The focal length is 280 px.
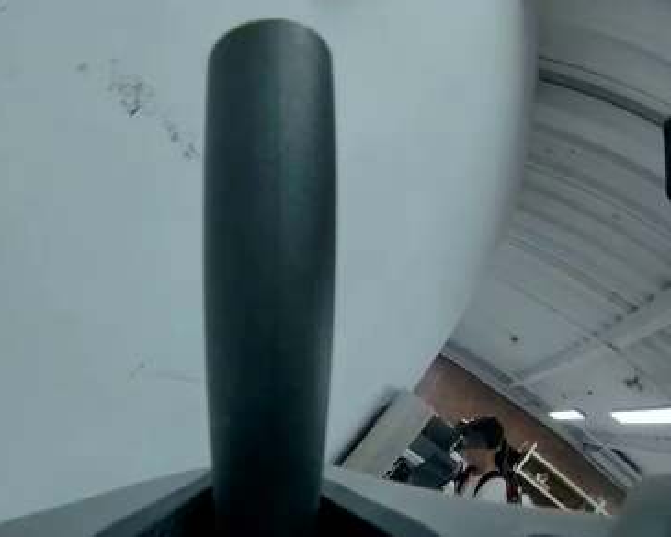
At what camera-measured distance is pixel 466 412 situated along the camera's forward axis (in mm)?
5528

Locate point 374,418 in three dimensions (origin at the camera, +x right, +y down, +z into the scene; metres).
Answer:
(0.192, 0.631, 1.103)

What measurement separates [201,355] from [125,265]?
0.354 ft

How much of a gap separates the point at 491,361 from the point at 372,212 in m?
6.384

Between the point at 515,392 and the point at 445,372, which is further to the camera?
the point at 445,372

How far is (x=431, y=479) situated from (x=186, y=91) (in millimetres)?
3665

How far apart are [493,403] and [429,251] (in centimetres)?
646.8

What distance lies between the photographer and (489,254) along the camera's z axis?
71.64 inches

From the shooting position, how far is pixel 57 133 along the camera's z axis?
8.7 cm

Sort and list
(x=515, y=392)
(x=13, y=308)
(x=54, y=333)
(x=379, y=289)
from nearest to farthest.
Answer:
(x=13, y=308)
(x=54, y=333)
(x=379, y=289)
(x=515, y=392)

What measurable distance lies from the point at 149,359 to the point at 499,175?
1276 mm

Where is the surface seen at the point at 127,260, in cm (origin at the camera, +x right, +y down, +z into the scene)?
(-11.8, -1.0, 13.4)

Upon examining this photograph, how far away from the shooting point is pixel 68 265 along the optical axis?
0.106 metres

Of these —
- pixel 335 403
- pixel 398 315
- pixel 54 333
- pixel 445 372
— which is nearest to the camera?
pixel 54 333

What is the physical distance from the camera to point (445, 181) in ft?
1.776

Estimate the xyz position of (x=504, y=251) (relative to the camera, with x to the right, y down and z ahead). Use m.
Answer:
(1.752, -0.233, 2.872)

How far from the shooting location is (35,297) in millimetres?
92

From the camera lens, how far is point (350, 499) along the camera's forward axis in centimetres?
6.5

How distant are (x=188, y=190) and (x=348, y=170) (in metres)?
0.168

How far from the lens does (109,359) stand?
137mm

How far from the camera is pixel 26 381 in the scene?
9.0 cm

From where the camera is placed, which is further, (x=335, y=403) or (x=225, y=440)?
(x=335, y=403)

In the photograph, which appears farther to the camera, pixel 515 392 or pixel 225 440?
pixel 515 392
